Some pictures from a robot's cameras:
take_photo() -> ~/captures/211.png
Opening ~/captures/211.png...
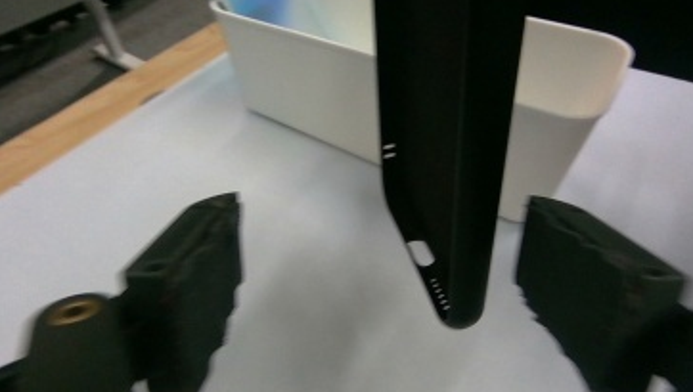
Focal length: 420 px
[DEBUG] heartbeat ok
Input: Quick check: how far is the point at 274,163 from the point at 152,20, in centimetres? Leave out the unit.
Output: 199.2
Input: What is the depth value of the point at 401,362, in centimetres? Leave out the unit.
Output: 22.2
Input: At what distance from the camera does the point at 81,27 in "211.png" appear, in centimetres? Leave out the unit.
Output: 191.4
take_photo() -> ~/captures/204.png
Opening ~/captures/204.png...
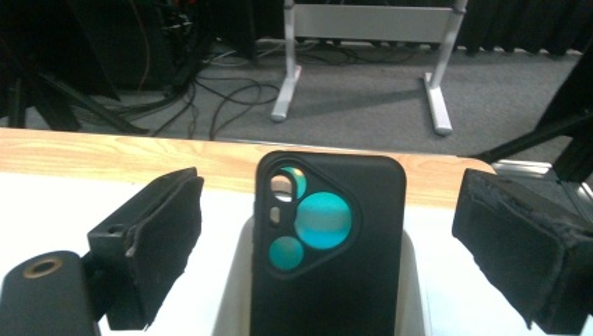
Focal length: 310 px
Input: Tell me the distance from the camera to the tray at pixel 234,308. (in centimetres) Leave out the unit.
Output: 14.5
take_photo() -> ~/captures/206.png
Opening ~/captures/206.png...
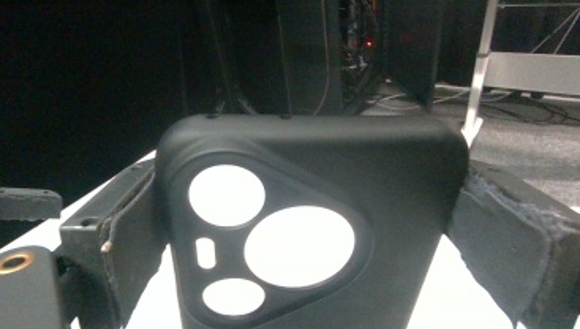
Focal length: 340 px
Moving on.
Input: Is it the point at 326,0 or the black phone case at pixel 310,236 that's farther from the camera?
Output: point at 326,0
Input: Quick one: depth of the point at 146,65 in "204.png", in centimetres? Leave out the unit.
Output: 139.0
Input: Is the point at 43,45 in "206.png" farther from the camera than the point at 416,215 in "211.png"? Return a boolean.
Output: true
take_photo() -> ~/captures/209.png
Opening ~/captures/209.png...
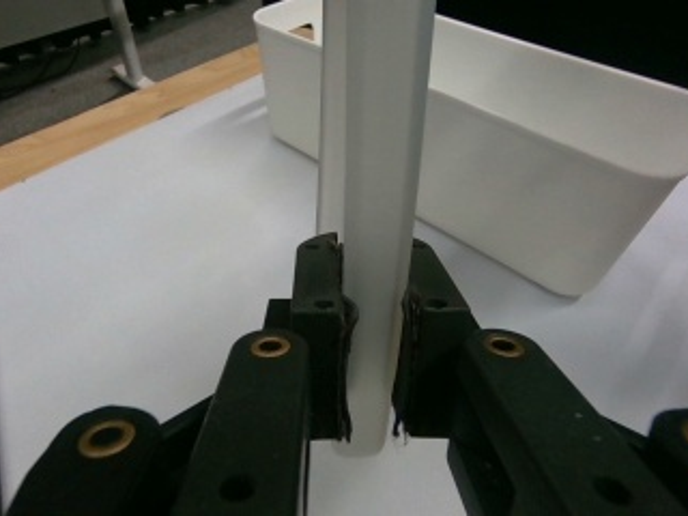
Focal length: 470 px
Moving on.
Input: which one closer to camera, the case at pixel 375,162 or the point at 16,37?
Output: case at pixel 375,162
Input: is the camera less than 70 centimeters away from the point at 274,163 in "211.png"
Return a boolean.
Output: true
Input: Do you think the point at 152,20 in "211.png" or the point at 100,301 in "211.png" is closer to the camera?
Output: point at 100,301 in "211.png"
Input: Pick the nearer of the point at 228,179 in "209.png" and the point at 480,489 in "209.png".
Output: point at 480,489 in "209.png"
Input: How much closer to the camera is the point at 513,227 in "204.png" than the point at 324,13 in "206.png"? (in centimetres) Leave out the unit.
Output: 127.1
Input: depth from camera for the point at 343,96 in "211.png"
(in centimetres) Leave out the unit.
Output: 29.0
